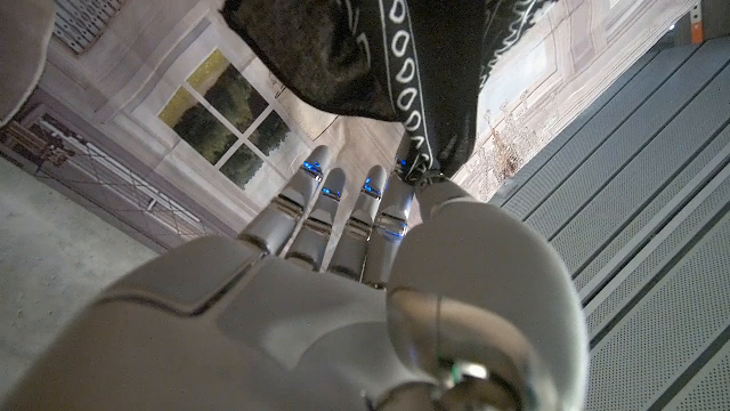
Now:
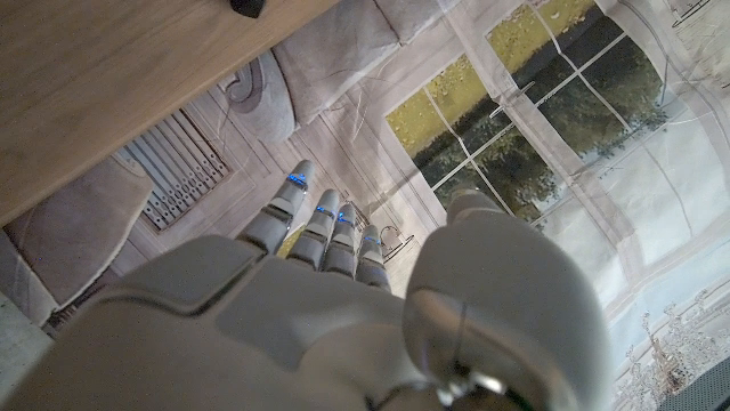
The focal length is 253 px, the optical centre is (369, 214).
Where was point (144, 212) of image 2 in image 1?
[55, 35]
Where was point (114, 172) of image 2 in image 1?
out of view
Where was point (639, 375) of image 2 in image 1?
[484, 157]
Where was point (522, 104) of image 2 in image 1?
out of view
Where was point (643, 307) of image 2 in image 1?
[485, 103]
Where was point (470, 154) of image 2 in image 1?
out of view
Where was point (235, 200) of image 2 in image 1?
[145, 23]
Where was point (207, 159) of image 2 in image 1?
out of view
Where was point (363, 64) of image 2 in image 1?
out of view
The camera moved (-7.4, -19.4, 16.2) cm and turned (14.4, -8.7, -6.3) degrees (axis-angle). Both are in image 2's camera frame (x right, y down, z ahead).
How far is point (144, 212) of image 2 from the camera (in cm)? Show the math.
In image 1: (55, 35)
Lens distortion: small, but non-square pixels can throw off triangulation
Estimated depth ~ 37.3 cm
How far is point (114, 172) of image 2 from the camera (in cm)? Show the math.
In image 1: out of view, so can't triangulate
Estimated depth ~ 35.6 cm
